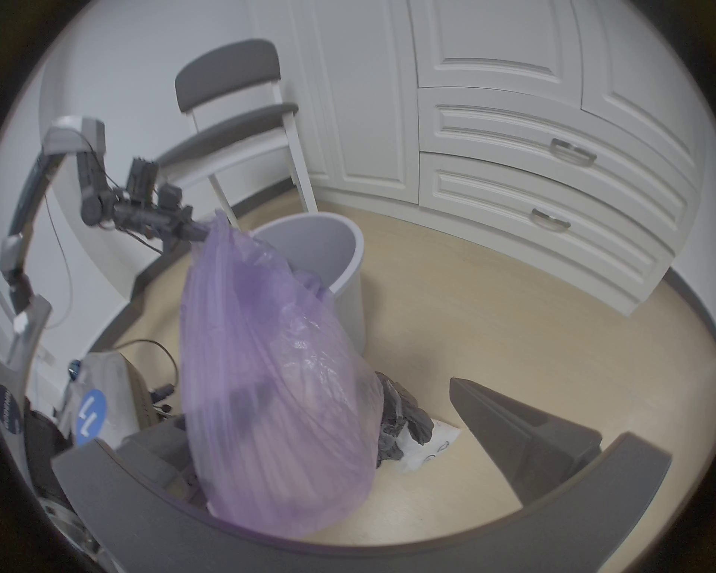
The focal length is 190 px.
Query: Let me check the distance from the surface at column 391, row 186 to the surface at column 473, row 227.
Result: 12.5 in
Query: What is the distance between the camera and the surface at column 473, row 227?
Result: 21.2 in
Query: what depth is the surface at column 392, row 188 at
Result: 25.4 in
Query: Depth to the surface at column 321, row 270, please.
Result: 14.9 in
